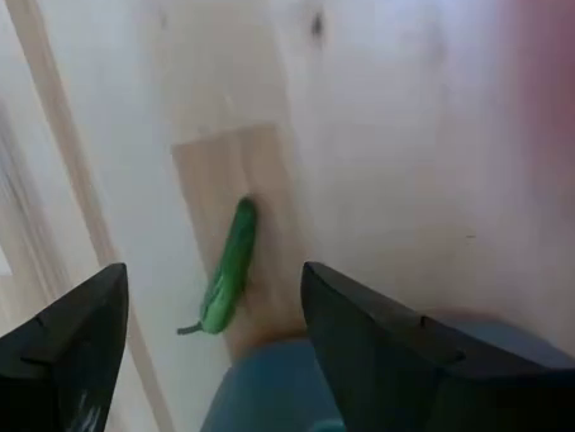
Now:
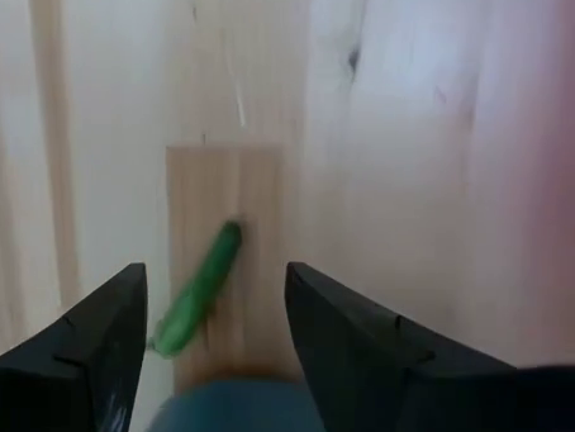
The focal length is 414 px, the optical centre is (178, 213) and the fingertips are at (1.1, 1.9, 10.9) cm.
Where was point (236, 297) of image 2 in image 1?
[266, 267]
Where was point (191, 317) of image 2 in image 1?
[229, 292]
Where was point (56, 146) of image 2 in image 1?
[76, 172]
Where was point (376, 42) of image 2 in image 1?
[335, 2]
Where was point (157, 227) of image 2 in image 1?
[181, 220]
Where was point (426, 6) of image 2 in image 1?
out of view
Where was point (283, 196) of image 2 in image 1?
[285, 165]
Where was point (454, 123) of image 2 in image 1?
[426, 63]
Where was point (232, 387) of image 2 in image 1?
[278, 350]
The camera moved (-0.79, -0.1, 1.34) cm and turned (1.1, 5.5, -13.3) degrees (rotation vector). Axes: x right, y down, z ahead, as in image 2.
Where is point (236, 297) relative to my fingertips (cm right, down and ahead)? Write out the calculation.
Match in image 1: (266, 267)
Lens distortion: small
Corrected for the turn = (266, 267) rotated by (-1.1, -5.5, 13.3) degrees = (210, 288)
Shift in x = 210 − 236 = -26 px
Pixels from centre = 210 − 178 = 32 px
Depth = (focal length × move right − pixels from centre × move ahead) / shift = (414 × (-0.79) − 32 × 1.34) / (-26) = (-327.06 − 42.88) / (-26) = -369.94 / (-26) = 14.2 cm
Right of the camera = (x − centre x) × depth / focal length = (236 − 178) × 14.2 / 414 = 2.0 cm
Down from the camera = (y − centre y) × depth / focal length = (297 − 213) × 14.2 / 414 = 2.9 cm
From the fingertips = (right, down, depth) − fingertips = (2.0, 2.9, 14.2) − (1.1, 1.9, 10.9) = (0.9, 1.0, 3.3) cm
Between the fingers? no
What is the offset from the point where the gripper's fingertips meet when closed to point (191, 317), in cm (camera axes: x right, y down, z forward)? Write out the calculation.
Match in image 1: (229, 292)
Lens distortion: small
Corrected for the turn = (229, 292) rotated by (-1.1, -5.5, 13.3) degrees = (169, 305)
Shift in x = 169 − 191 = -22 px
Pixels from centre = 169 − 178 = -9 px
Depth = (focal length × move right − pixels from centre × move ahead) / shift = (414 × (-0.79) − (-9) × 1.34) / (-22) = (-327.06 − (-12.06)) / (-22) = -315 / (-22) = 14.3 cm
Right of the camera = (x − centre x) × depth / focal length = (191 − 178) × 14.3 / 414 = 0.4 cm
Down from the camera = (y − centre y) × depth / focal length = (317 − 213) × 14.3 / 414 = 3.6 cm
From the fingertips = (right, down, depth) − fingertips = (0.4, 3.6, 14.3) − (1.1, 1.9, 10.9) = (-0.7, 1.7, 3.4) cm
Between the fingers? no
